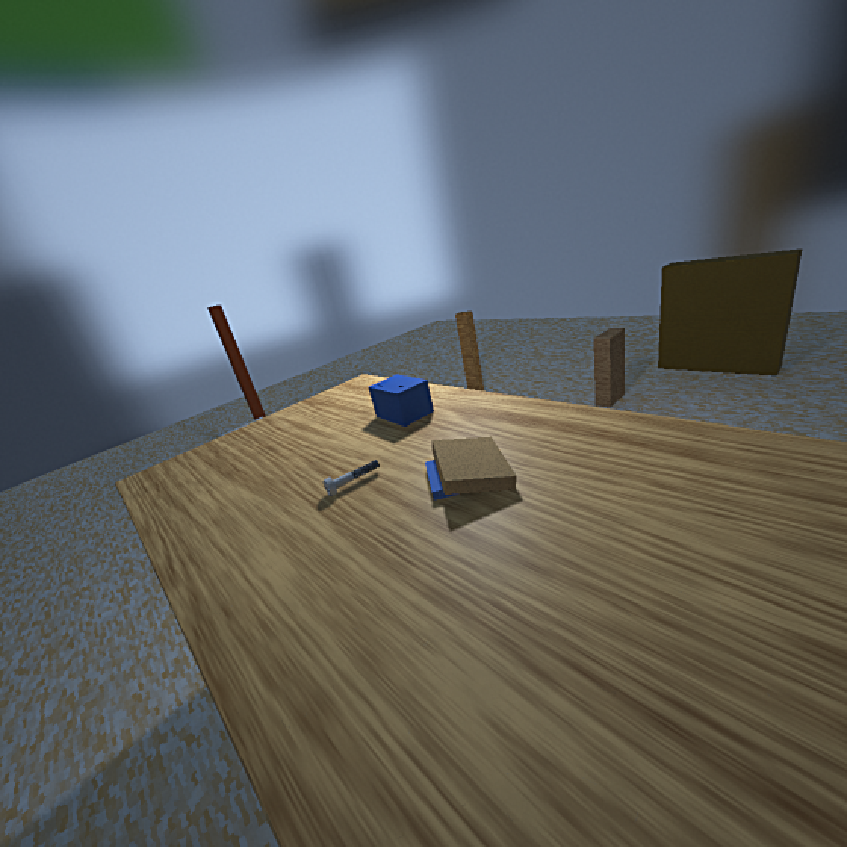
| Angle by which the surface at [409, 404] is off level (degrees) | 89 degrees |
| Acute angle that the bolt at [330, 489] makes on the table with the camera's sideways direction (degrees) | 34 degrees |
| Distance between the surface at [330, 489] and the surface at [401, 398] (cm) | 27.6 centimeters |
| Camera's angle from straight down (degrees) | 66 degrees |
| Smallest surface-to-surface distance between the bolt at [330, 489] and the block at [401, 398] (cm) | 17.2 centimeters |
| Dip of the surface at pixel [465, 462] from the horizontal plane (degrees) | 11 degrees |
